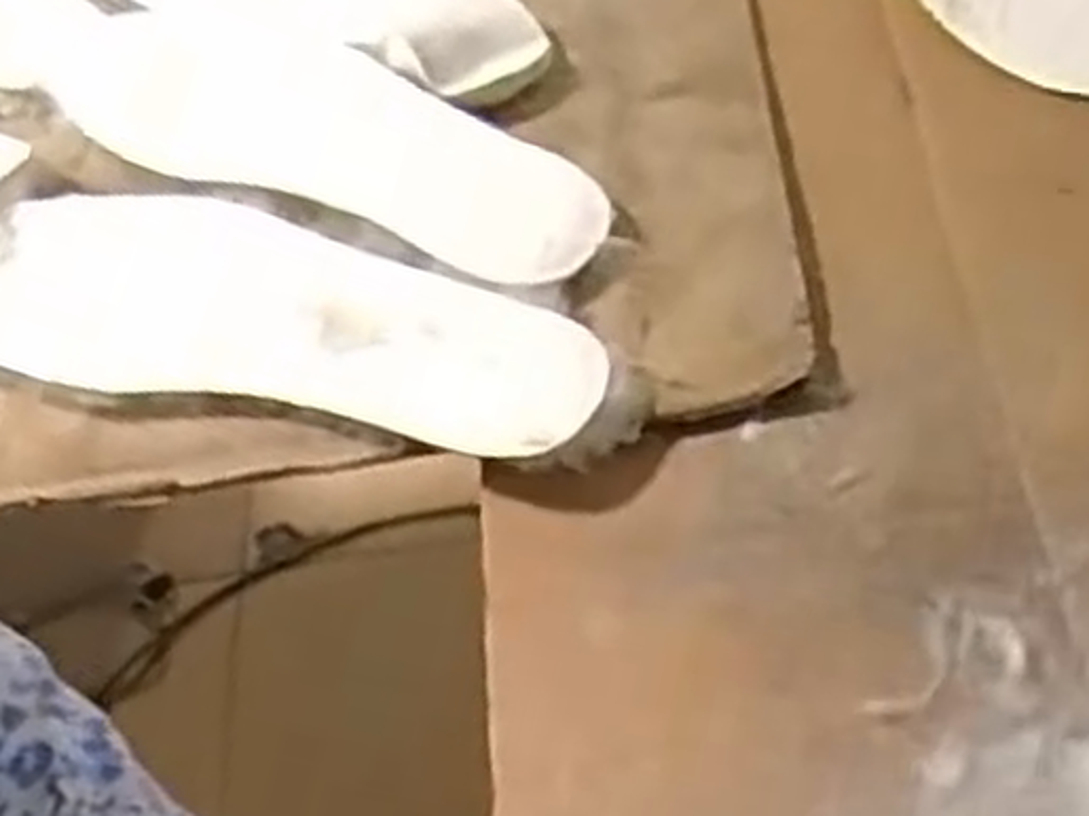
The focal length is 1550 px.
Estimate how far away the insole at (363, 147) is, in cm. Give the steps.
Edge pixels: (52, 53), (609, 234)
Physical size ≈ 24.4 cm
Apparent size = sqrt((609 - 52)^2 + (234 - 53)^2) = 586 px
Depth = focal length * physical size / apparent size = 1550 * 24.4 / 586 = 64.5 cm
